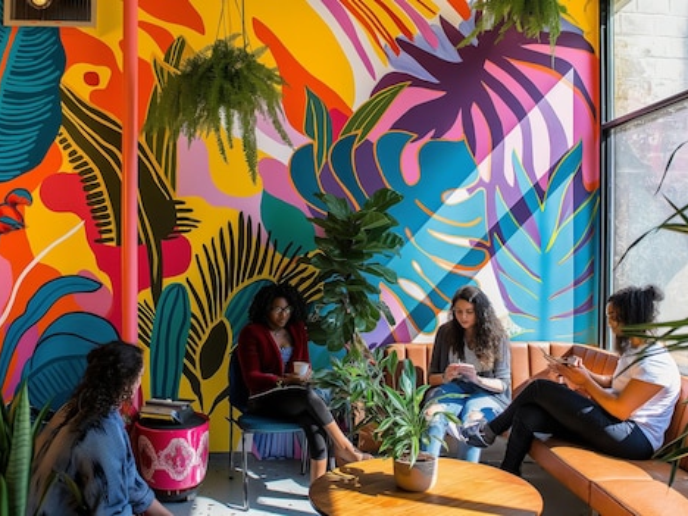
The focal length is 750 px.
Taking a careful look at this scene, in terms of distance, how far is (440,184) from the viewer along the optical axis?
5.28m

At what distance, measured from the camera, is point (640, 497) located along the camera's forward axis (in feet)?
10.2

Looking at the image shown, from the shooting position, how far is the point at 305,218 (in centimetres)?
516

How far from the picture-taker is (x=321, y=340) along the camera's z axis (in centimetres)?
487

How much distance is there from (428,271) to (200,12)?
7.73ft

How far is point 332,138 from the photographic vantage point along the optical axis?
5199mm

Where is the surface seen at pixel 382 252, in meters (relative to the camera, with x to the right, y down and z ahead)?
(0.25, -0.04, 4.78)

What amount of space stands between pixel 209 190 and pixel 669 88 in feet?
9.94

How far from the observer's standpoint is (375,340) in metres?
5.25

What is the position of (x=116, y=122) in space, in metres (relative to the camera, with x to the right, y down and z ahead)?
(-1.51, -0.90, 4.99)

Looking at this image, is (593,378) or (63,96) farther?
(63,96)

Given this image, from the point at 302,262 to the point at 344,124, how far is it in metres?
1.00

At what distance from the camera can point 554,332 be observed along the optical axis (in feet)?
17.8

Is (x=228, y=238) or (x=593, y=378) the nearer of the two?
(x=593, y=378)

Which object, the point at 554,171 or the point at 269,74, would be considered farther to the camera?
the point at 554,171

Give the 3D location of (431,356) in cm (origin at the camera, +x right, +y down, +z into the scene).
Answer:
(57, 64, 490)

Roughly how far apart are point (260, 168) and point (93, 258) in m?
1.27

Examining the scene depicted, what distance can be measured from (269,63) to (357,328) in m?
1.92

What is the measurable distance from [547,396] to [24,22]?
3915mm

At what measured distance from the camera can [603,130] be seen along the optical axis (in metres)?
5.41

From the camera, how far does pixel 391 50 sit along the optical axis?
17.2 feet
